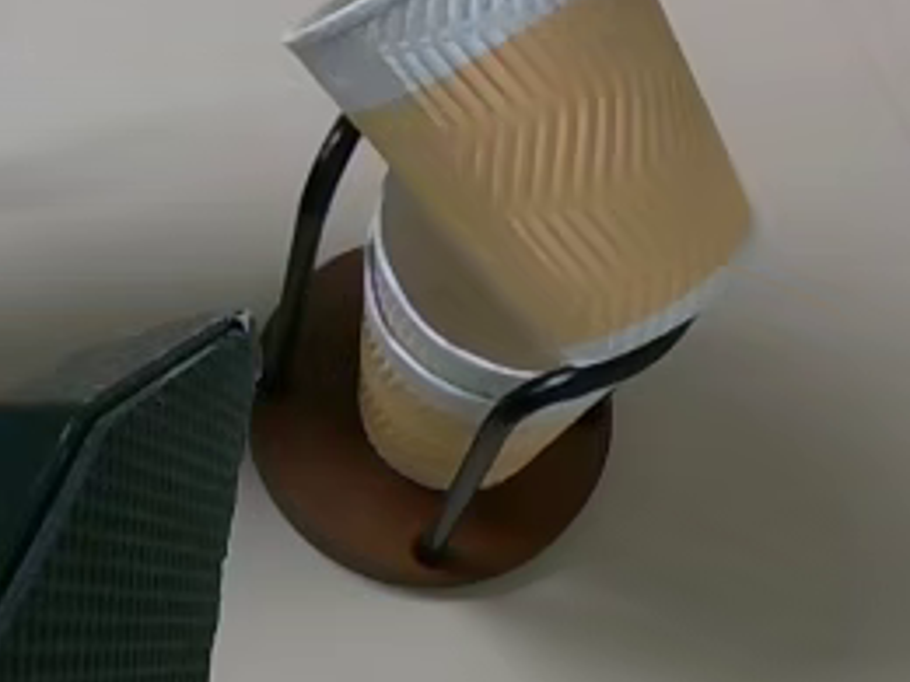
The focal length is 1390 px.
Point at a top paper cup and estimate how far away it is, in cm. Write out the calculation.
Position in the image: (512, 68)
Opposite edges: (433, 218), (673, 37)
Apparent span = √((673 − 433)² + (218 − 37)²) = 301 px
Real span ≈ 5.4 cm
Distance = focal length × real span / apparent span = 1390 × 5.4 / 301 = 24.9 cm
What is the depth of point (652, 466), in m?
0.413
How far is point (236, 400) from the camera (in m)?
0.100
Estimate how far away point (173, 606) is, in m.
0.085
